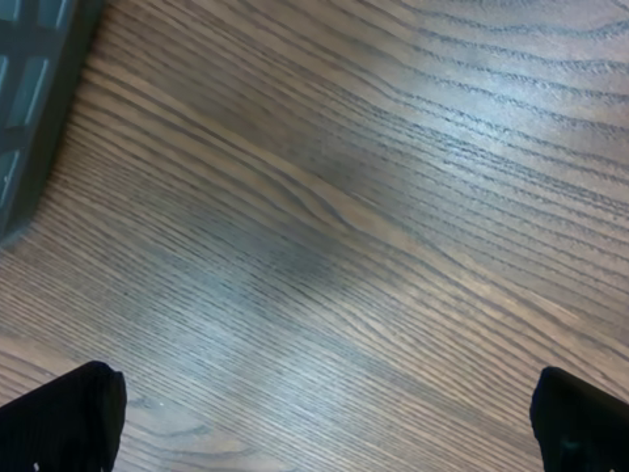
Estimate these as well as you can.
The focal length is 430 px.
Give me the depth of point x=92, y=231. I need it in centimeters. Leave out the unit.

21.7

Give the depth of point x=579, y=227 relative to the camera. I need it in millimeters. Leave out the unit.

198

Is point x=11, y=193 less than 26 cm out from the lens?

Yes

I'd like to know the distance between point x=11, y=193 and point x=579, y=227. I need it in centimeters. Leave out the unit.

24.7

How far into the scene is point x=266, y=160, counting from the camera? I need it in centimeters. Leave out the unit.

20.0

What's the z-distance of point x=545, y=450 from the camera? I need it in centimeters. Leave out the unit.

8.9

